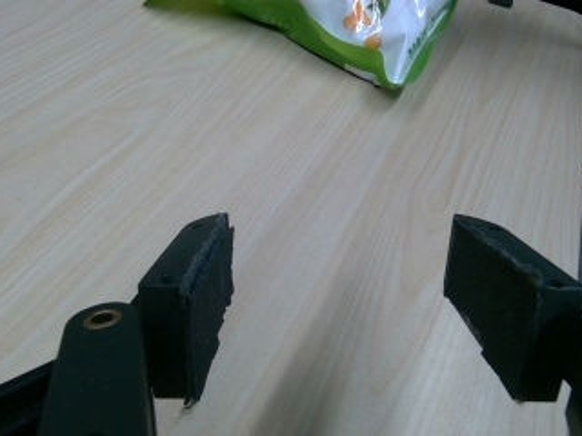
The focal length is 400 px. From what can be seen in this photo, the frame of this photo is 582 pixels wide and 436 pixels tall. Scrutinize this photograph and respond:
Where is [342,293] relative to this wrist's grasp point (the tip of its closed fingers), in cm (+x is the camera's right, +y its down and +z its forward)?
(0.8, 2.4, 5.2)

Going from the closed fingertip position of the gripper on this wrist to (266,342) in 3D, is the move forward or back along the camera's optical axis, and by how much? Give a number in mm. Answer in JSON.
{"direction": "forward", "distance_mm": 38}

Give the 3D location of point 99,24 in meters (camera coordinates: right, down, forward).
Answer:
(-0.130, -0.131, 0.271)

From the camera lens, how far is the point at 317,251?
177 millimetres

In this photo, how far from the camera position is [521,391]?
73mm

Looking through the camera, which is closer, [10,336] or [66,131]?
[10,336]

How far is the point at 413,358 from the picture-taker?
151 mm

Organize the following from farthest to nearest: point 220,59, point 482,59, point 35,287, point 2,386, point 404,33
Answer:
point 482,59 > point 220,59 > point 404,33 > point 35,287 > point 2,386

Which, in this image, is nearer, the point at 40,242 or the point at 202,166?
the point at 40,242

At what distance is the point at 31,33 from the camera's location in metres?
0.258

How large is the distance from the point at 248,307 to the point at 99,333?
97 mm

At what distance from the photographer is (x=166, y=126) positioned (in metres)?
0.217

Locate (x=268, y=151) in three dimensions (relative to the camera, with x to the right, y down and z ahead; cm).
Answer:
(-1.2, -3.5, 21.1)

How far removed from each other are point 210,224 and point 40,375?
44 mm

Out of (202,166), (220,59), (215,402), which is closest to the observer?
(215,402)

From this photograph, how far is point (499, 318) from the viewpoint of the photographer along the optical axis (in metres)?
0.079

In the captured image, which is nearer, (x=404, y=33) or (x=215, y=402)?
(x=215, y=402)

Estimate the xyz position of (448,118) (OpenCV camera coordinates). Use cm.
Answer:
(9.7, -6.1, 24.0)

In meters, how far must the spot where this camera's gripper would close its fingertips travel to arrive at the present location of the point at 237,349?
0.064

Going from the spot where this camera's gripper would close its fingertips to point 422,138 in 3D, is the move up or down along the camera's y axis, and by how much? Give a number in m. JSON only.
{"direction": "up", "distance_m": 0.054}

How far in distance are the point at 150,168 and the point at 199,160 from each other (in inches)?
0.95

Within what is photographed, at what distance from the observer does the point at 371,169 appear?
0.686ft

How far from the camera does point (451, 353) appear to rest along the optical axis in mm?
152

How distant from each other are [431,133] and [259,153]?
0.339ft

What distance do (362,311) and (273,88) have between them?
150 millimetres

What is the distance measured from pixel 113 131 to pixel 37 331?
0.109 m

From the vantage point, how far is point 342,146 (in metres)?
0.218
